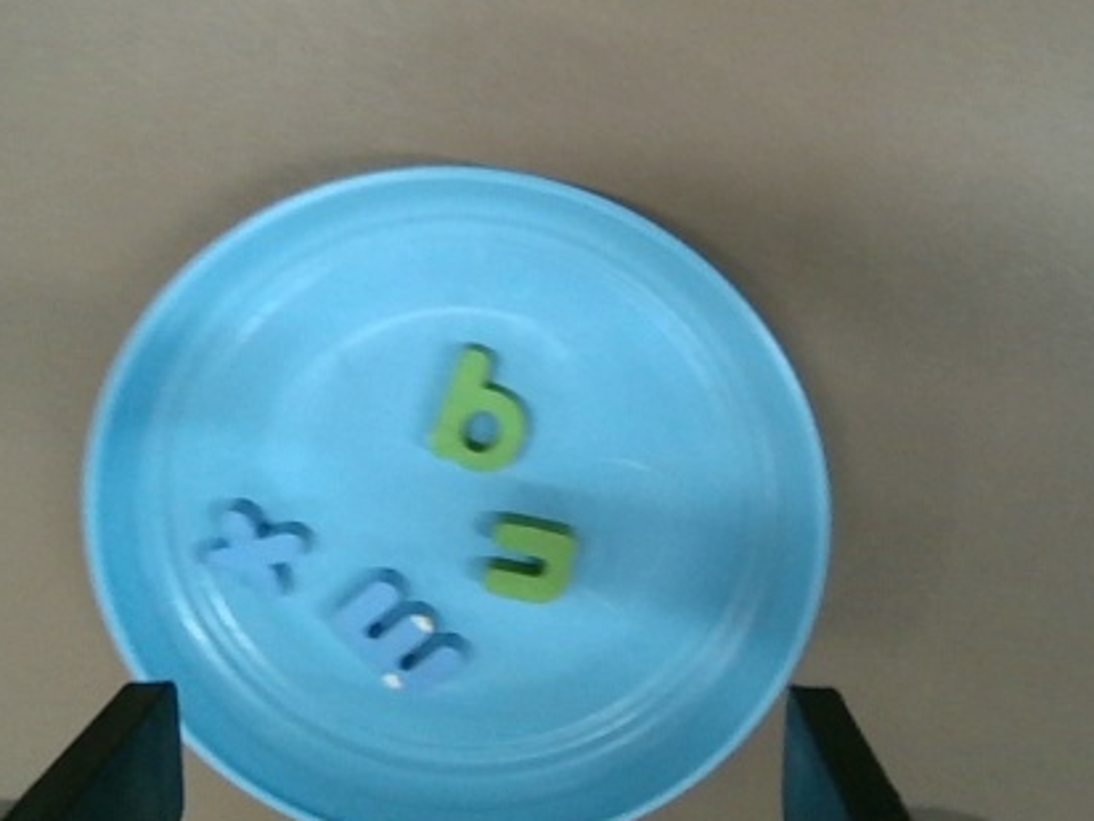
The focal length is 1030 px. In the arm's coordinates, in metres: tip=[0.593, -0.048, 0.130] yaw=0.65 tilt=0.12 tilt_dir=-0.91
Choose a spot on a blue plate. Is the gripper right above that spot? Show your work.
Blue plate: at (459, 515)
Going straight down, the gripper lands at: (508, 475)
Gap right in the image: about -0.015 m
Gap up in the image: about -0.011 m
Image right, in the arm's axes = (cos(yaw), sin(yaw)) = (cos(0.65), sin(0.65)) = (0.796, 0.605)
Image up, in the arm's axes = (-sin(yaw), cos(yaw)) = (-0.605, 0.796)
Move = gap right * image right + gap up * image up = -0.015 * (0.796, 0.605) + (-0.011) * (-0.605, 0.796) = (-0.005, -0.018) m
Target = tip + move = (0.593, -0.048) + (-0.005, -0.018) = (0.588, -0.066) m
Distance to move = sqrt((-0.005)^2 + (-0.018)^2) = 0.019 m
Lined up (within 0.02 m)? 0.019 < 0.02, so yes
